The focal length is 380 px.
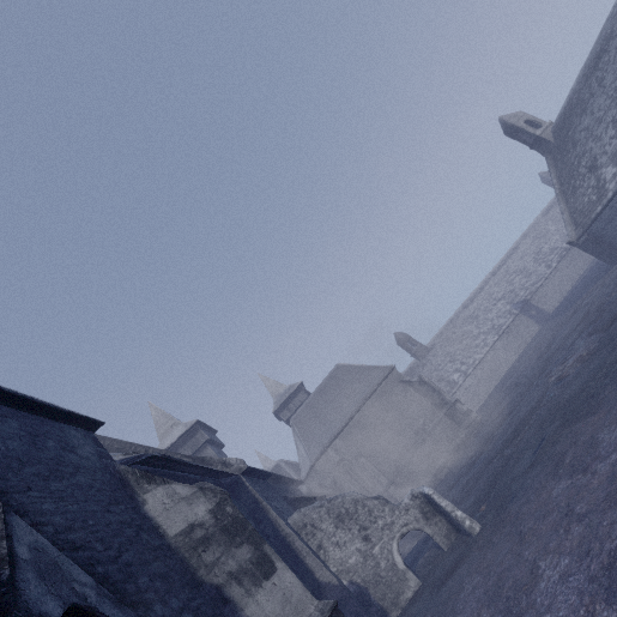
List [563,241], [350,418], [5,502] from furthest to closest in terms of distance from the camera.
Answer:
[563,241], [350,418], [5,502]

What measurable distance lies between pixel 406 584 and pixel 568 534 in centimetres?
782

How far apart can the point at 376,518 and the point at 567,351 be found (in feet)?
41.6

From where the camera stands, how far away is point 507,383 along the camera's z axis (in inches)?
1227

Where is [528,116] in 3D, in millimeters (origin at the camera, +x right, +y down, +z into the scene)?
(17310, -14826, 30065)

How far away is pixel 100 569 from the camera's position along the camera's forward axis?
4124 millimetres

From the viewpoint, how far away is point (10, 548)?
10.2 ft

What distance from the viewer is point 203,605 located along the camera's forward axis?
506 centimetres

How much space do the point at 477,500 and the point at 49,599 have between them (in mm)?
13922

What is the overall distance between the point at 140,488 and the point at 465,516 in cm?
938

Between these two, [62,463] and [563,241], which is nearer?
[62,463]

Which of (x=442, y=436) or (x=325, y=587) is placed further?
(x=442, y=436)

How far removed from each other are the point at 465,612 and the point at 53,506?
8176 mm

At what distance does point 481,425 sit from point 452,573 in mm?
19016

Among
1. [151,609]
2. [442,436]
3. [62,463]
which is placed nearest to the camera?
[151,609]

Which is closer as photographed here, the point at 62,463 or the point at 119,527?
the point at 119,527

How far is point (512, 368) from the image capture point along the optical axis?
37.2 metres

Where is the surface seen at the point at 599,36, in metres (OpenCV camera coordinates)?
(17.55, -16.21, 23.19)

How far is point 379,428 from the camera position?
96.1ft

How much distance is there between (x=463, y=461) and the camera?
884 inches

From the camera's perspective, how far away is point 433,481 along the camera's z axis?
2688 cm

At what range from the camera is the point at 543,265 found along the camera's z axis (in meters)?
46.4

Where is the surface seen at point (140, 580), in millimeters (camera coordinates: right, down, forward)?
(-1994, 3272, 4504)
